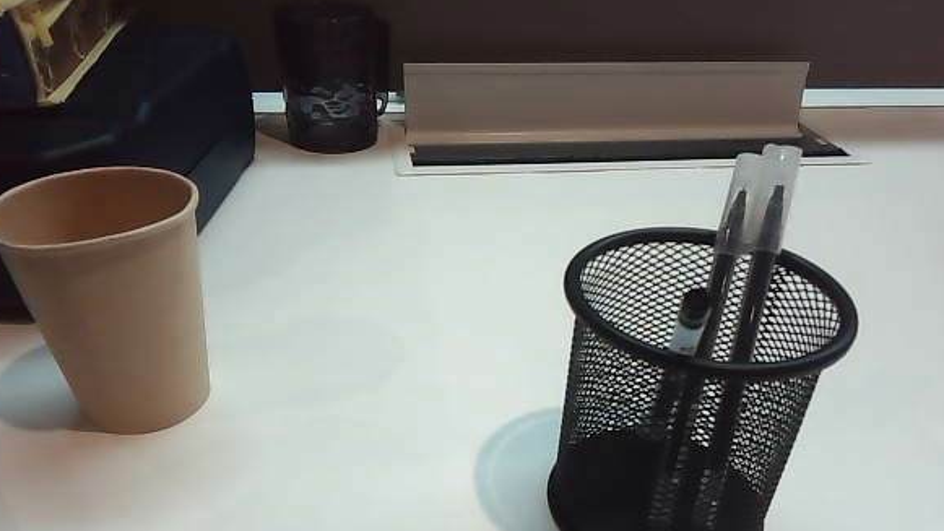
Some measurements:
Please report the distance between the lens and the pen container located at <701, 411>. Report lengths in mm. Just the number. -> 217
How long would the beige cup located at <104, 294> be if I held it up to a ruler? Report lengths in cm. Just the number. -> 11
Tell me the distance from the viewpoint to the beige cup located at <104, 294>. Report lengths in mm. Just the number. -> 271
